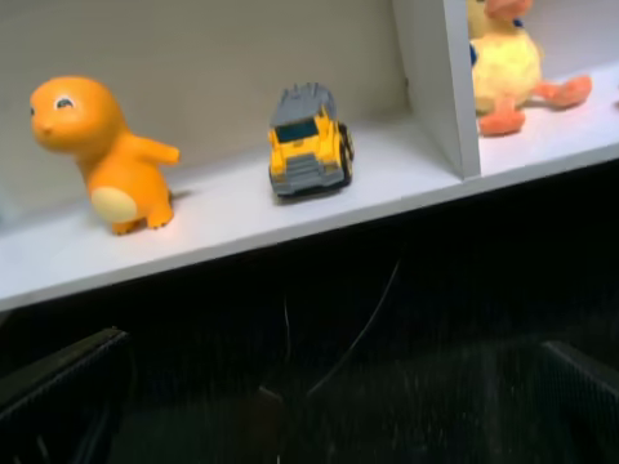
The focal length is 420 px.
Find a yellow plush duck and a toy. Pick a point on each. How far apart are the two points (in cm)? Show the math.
Yellow plush duck: pixel (506, 53), depth ≈ 32.7 cm
Toy: pixel (79, 124), depth ≈ 30.3 cm
Difference in the image plane ≈ 32.9 cm
Depth difference = 32.7 - 30.3 = 2.4 cm
Distance = √(difference in the image plane² + depth difference²) = √(32.9² + 2.4²) = 33.0 cm
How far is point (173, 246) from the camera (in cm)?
33.3
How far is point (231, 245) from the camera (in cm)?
31.8
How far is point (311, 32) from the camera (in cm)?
41.8
